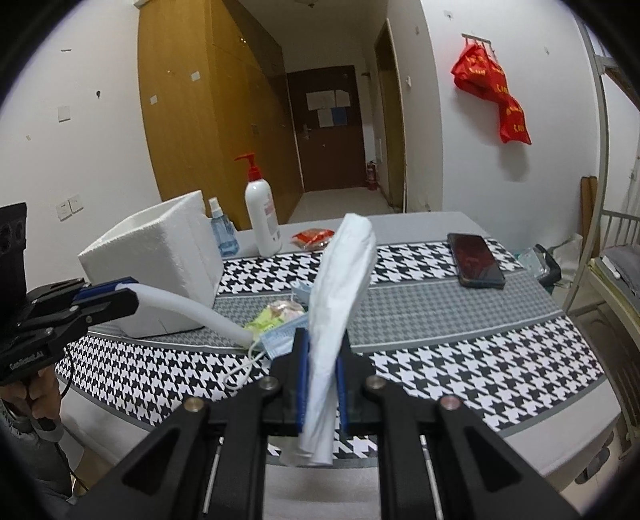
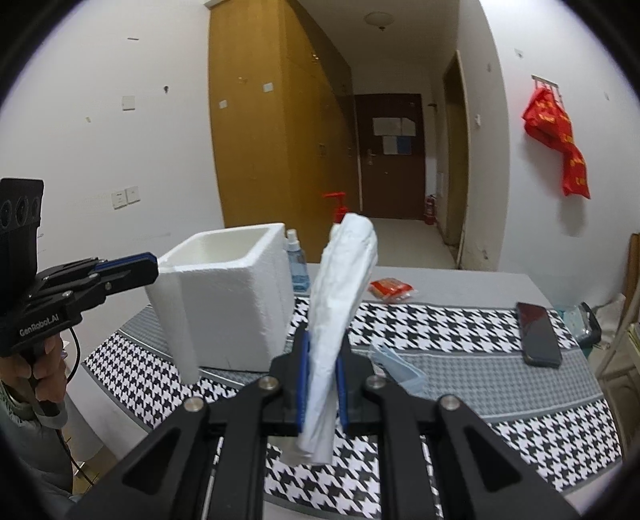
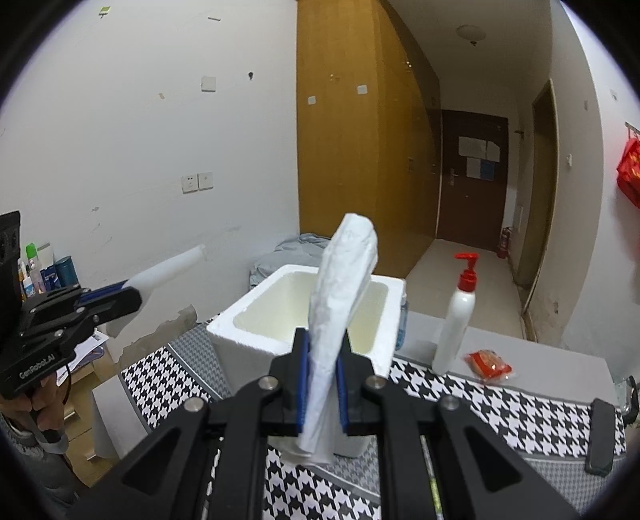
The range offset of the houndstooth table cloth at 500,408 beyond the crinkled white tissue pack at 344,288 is 0.14m.
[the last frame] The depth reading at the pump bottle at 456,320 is 0.30m.
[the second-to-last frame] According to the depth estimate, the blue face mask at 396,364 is 0.27m from the camera.
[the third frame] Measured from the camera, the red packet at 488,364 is 0.32m away.
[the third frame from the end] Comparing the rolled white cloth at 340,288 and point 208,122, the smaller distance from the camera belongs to the rolled white cloth at 340,288.
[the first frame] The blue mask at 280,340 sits 0.24m from the camera.
